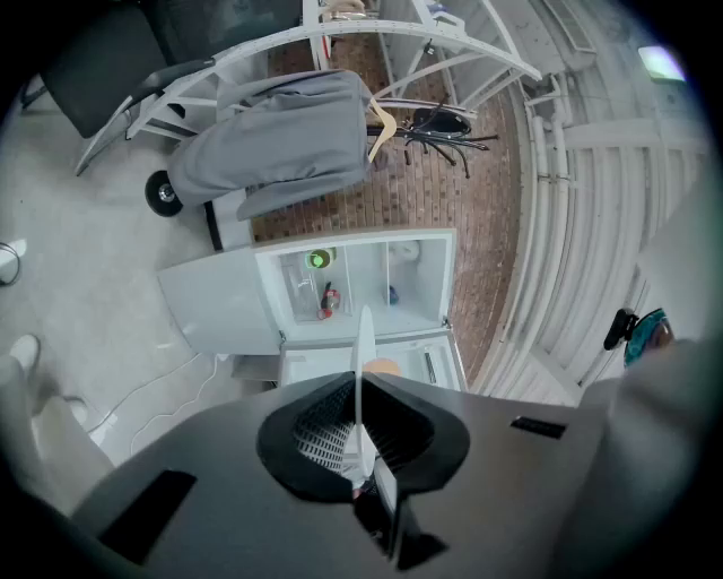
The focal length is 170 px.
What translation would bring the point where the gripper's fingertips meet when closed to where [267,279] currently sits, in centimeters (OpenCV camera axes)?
(-40.0, -8.5, 55.6)

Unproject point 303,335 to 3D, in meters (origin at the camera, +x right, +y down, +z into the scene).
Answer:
(-0.285, 0.241, 0.814)

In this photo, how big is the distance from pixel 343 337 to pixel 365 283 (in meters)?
0.470

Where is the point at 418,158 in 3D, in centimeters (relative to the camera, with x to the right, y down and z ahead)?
(39.5, -87.2, 96.1)

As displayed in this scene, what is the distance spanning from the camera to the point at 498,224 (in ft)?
3.720

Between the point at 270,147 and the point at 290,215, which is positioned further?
the point at 290,215

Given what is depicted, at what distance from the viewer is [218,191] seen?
566mm

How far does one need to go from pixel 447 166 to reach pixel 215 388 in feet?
7.482

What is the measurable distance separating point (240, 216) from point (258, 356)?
43.52 inches

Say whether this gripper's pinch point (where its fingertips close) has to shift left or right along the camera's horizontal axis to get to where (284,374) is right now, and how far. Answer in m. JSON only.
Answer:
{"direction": "left", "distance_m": 0.322}

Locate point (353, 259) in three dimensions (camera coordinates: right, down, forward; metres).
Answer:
(-0.046, -0.180, 1.082)

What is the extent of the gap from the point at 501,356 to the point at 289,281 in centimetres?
218.8

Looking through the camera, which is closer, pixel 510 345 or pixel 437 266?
pixel 437 266

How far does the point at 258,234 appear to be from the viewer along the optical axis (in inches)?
42.83

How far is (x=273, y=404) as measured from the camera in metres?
0.064

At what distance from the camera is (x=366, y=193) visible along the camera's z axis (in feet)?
3.421

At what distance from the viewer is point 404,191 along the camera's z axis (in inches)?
41.15

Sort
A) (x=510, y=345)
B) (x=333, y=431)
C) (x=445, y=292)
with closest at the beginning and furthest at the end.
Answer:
(x=333, y=431)
(x=445, y=292)
(x=510, y=345)

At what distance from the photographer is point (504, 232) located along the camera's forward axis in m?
1.159

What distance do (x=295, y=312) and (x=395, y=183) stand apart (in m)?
1.025

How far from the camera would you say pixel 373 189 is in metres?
1.034

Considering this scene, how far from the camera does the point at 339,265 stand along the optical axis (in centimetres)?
107.4

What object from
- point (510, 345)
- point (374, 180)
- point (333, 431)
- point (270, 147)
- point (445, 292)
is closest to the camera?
point (333, 431)

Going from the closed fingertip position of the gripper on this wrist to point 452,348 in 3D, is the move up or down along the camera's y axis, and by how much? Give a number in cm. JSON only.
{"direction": "down", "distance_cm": 21.9}

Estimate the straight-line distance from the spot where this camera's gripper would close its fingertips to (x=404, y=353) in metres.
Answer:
0.639

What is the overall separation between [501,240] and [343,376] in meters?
1.693

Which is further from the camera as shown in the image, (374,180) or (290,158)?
(374,180)
